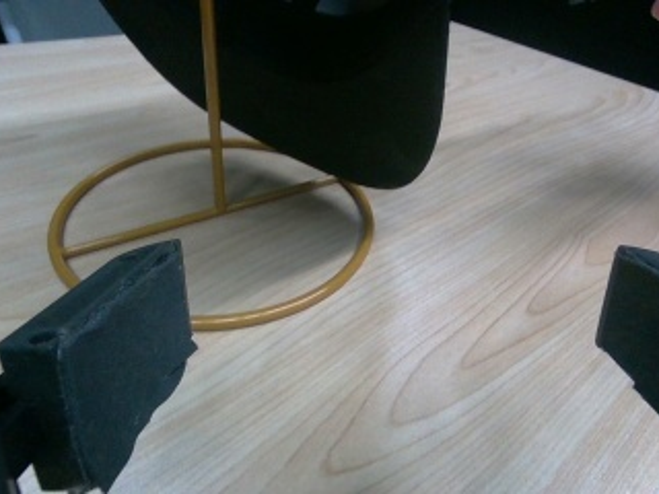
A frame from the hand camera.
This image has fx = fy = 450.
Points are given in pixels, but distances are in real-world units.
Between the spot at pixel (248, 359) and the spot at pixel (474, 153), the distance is 0.231m.
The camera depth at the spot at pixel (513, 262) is 0.224m.
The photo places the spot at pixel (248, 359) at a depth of 0.168m.
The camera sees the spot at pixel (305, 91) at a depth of 0.185m.
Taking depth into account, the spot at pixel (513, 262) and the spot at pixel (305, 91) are 0.133m apart.
